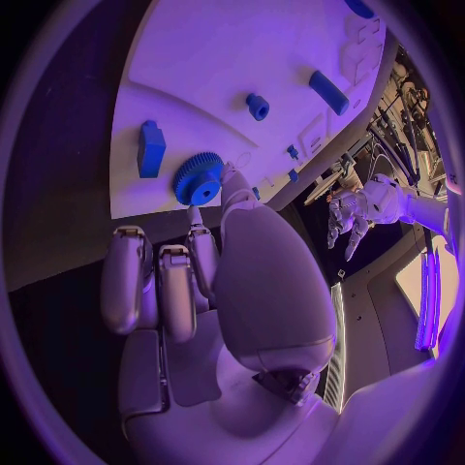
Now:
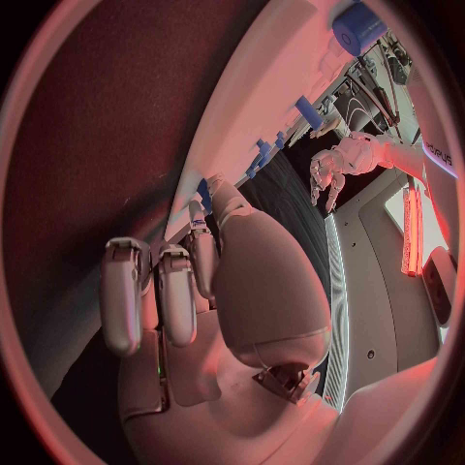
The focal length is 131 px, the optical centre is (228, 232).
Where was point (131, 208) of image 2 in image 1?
moved
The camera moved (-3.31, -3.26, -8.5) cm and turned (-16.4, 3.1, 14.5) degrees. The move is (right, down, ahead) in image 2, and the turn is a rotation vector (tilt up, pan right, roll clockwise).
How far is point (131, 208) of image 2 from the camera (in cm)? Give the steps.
Match in image 1: it moved, so can't triangulate
Depth ≈ 7.6 cm
